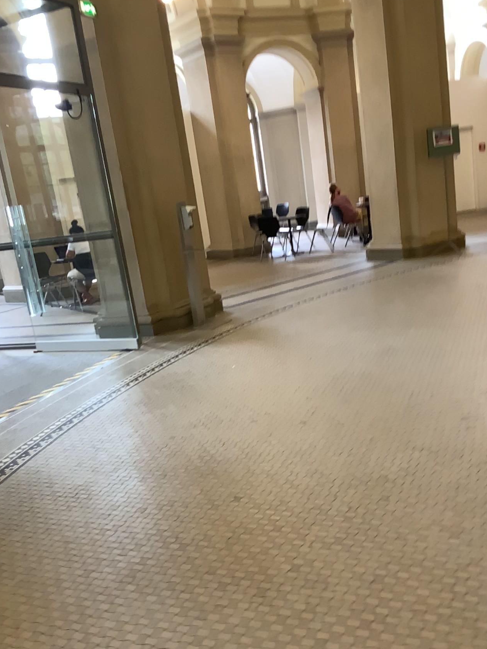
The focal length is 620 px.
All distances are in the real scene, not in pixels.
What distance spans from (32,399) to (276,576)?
3.18 metres

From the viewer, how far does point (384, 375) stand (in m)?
4.22

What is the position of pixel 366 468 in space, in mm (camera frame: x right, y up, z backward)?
(599, -702, -2989)

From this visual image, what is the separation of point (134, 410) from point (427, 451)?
207 cm

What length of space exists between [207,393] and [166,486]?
133cm

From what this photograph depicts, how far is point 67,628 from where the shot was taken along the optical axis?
217cm

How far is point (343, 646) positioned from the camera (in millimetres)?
1900

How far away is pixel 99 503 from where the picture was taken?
119 inches

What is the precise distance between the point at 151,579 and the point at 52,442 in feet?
5.82

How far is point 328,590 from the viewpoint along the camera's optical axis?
2.16 meters

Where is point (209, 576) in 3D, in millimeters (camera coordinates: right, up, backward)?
(-128, -957, -2340)

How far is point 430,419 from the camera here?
343 cm

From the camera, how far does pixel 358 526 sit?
2.52 metres

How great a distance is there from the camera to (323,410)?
3.78 m

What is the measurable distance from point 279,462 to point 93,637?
133 centimetres

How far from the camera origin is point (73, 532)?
9.19ft

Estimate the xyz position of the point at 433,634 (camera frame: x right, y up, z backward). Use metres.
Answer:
(0.59, -0.96, -1.89)
